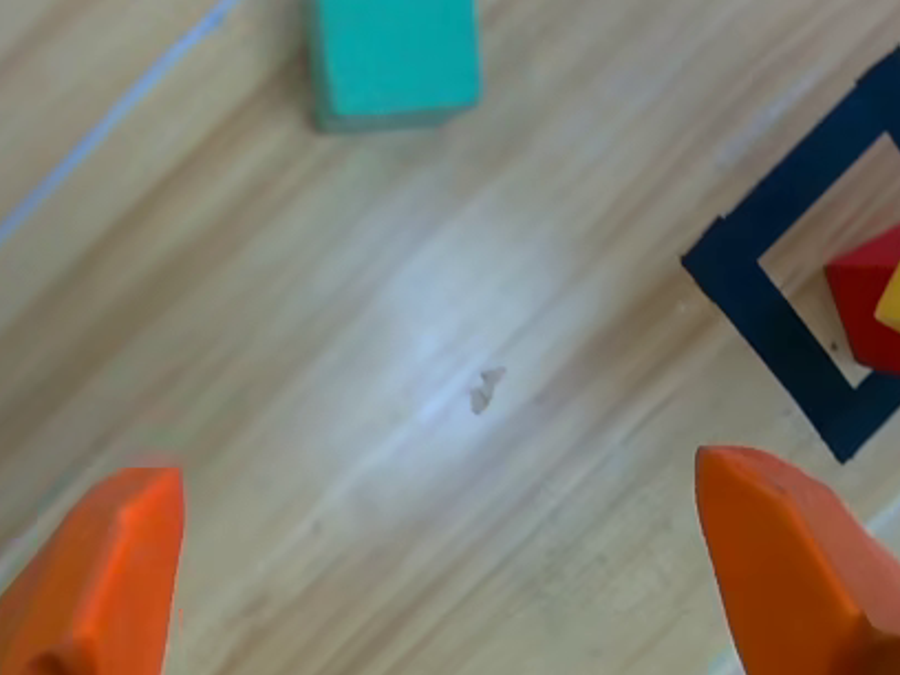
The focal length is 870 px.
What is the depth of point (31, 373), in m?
0.261
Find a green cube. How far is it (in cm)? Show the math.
Pixel: (391, 34)
Opposite edges: (309, 41), (476, 32)
Apparent size = √((476 − 309)² + (41 − 32)²) = 167 px
True size ≈ 4.3 cm
Depth = focal length × true size / apparent size = 870 × 4.3 / 167 = 22.4 cm
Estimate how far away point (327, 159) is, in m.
0.262
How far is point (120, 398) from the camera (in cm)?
26.7
